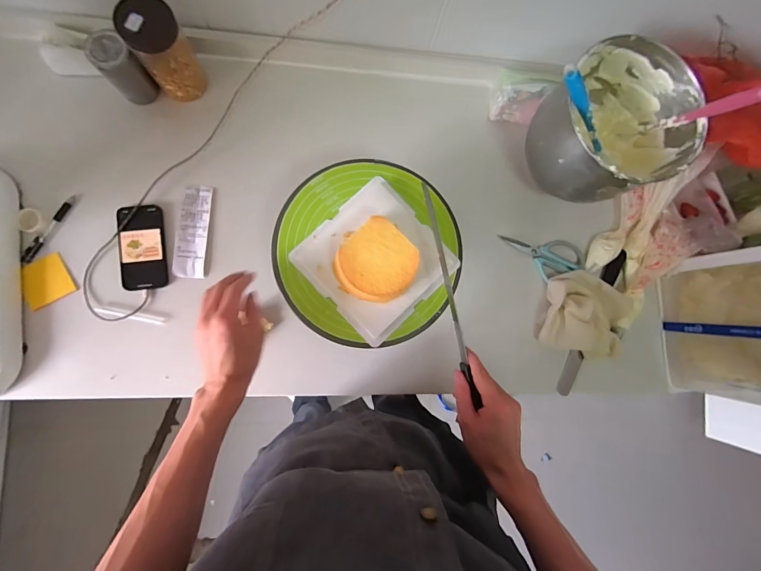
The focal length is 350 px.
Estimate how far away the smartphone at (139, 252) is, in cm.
62.1
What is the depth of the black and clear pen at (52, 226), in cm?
60.8
